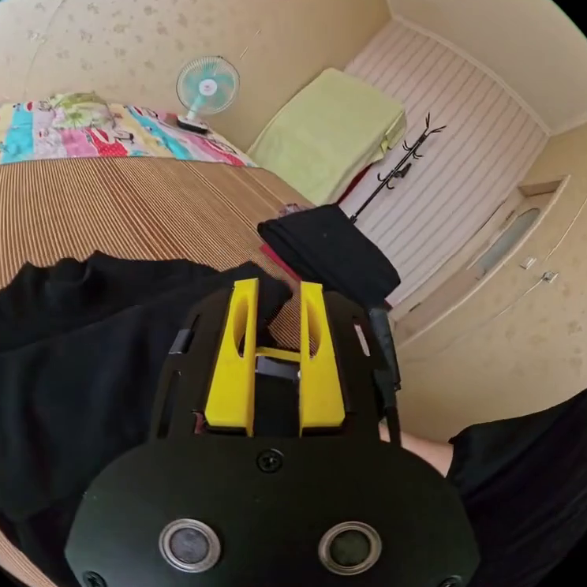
**Question:** Which sits further from the lens, the surface at (446, 273) or the surface at (122, 184)? Use a full sentence.
**Answer:** As for the surface at (122, 184) and the surface at (446, 273), the farther away is the surface at (446, 273).

**Question:** The surface at (412, 241) — depth (meters)? Use a full sentence.
**Answer:** The camera is separated from the surface at (412, 241) by 2.36 m.

**Question:** What's the depth of the surface at (146, 207) in this frame (meters)? Use a full sentence.
**Answer:** The distance from the camera to the surface at (146, 207) is 0.46 m.

**Question:** Say how far the surface at (122, 184) is from the surface at (412, 241). (in meters) Use a full sentence.
**Answer:** In the real scene, the surface at (122, 184) and the surface at (412, 241) are separated by 2.68 m, point to point.

**Question:** Which one is more in the foreground, the surface at (157, 222) or the surface at (315, 164)? Use a full sentence.
**Answer:** Comparing the surface at (157, 222) with the surface at (315, 164), the nearer to the camera is the surface at (157, 222).

**Question:** Depth to the surface at (256, 155), please. (in meters) Tell me briefly.
**Answer:** The scene depth at the surface at (256, 155) is 2.04 m.

**Question:** What's the length of the vector from the surface at (256, 155) to the surface at (146, 207) (meters)? Use a full sentence.
**Answer:** The Euclidean distance from the surface at (256, 155) to the surface at (146, 207) measures 2.00 m.

